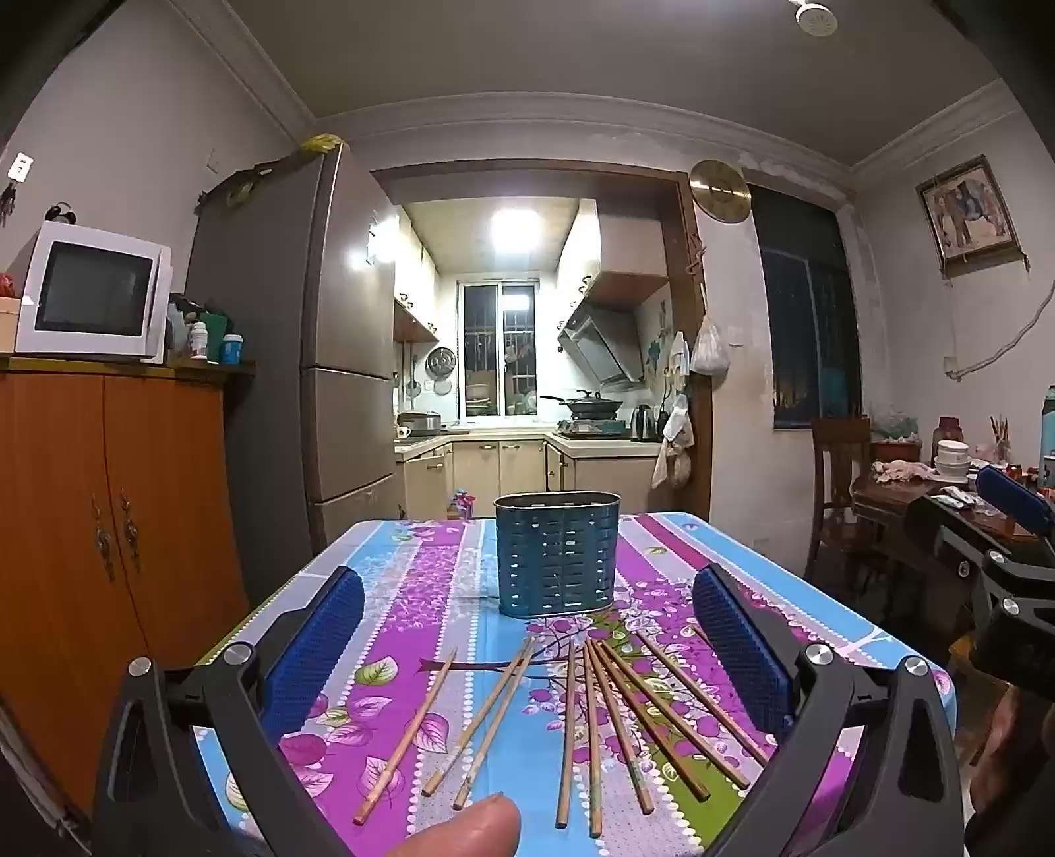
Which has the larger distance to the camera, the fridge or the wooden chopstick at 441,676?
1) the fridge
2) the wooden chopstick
1
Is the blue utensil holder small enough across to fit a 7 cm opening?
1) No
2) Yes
1
